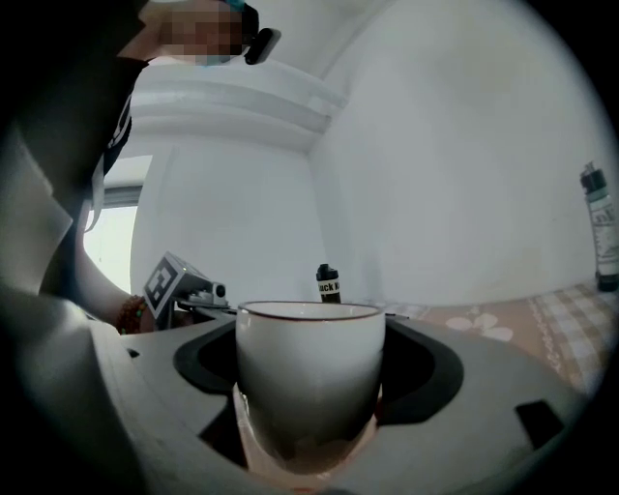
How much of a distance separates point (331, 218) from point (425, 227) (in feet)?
1.733

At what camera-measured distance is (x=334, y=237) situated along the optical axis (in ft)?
2.805

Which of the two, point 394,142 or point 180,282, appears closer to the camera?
point 180,282

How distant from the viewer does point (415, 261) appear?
458mm

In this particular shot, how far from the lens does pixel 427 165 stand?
38.2 cm

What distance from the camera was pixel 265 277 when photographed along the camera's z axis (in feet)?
2.399

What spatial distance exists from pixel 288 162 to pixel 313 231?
0.539 metres

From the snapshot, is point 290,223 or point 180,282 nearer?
point 180,282

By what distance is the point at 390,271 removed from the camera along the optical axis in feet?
1.801

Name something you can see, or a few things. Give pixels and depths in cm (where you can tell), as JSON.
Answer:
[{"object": "cup", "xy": [309, 378], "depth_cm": 4.6}, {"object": "black bottle", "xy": [328, 283], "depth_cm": 52.2}, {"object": "grey bottle", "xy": [602, 227]}]

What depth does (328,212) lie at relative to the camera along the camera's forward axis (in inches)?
34.98

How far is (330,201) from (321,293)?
0.561 meters

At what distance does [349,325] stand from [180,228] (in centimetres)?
84.9

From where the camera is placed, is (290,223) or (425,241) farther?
(290,223)

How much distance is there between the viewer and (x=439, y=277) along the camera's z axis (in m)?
0.381

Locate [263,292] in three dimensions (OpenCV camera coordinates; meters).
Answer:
(-0.239, 0.242, 0.708)

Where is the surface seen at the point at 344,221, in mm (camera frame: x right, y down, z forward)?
(187, -127, 772)

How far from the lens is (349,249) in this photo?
0.751 m
